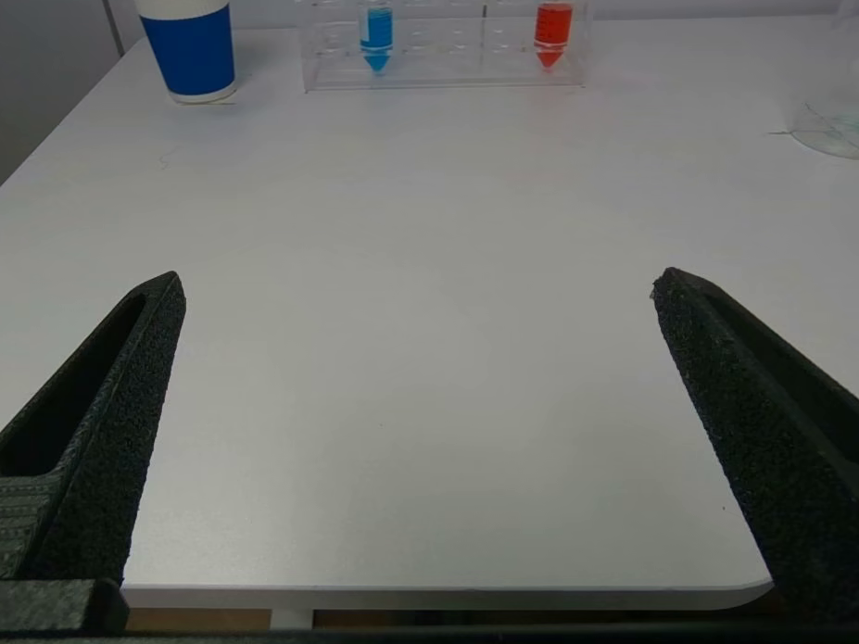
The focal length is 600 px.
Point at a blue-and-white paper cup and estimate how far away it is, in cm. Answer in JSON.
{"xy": [177, 33], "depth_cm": 45.8}
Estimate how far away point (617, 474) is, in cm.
23.3
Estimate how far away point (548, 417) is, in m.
0.255
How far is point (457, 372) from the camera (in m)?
0.274
